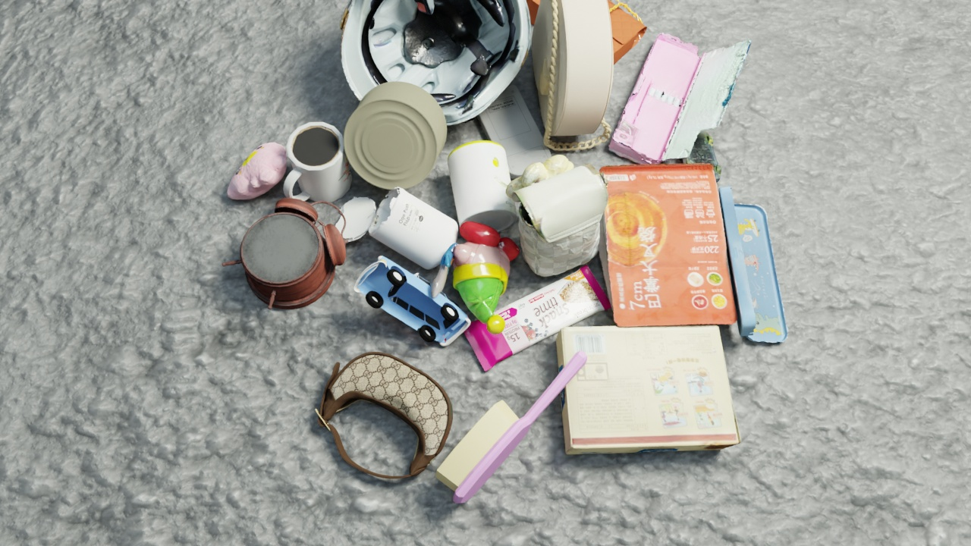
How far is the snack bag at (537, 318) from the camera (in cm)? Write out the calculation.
Opposite edges: (473, 350), (600, 285)
Real size: about 18.9 cm
Apparent size = sqrt((600 - 473)^2 + (350 - 285)^2) = 143 px
Focal length: about 700 px
Distance = focal length * real size / apparent size = 700 * 18.9 / 143 = 92.5 cm
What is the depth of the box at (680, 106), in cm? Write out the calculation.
Opposite edges: (610, 150), (749, 41)
Real size: about 26.5 cm
Apparent size = sqrt((749 - 610)^2 + (150 - 41)^2) = 177 px
Distance = focal length * real size / apparent size = 700 * 26.5 / 177 = 104.8 cm
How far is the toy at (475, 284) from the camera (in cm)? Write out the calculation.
Opposite edges: (512, 240), (471, 313)
Real size: about 10.7 cm
Apparent size = sqrt((512 - 471)^2 + (313 - 240)^2) = 84 px
Distance = focal length * real size / apparent size = 700 * 10.7 / 84 = 89.2 cm
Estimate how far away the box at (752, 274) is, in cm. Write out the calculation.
Opposite edges: (729, 187), (754, 341)
Real size: about 21.4 cm
Apparent size = sqrt((754 - 729)^2 + (341 - 187)^2) = 156 px
Distance = focal length * real size / apparent size = 700 * 21.4 / 156 = 96.0 cm
